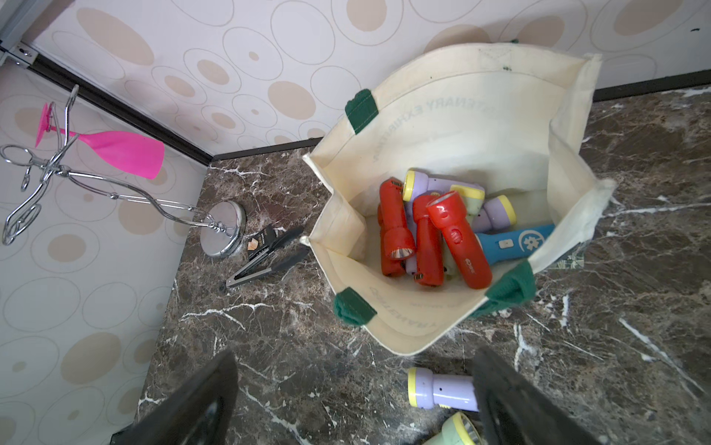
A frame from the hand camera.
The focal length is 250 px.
[request] State the distance between the gripper fingertips and the red flashlight at 398,241.
[reply] 10.7 inches
[request] State the distance between the gripper fingertips and the lilac flashlight at 443,390.
[reply] 12.2 inches
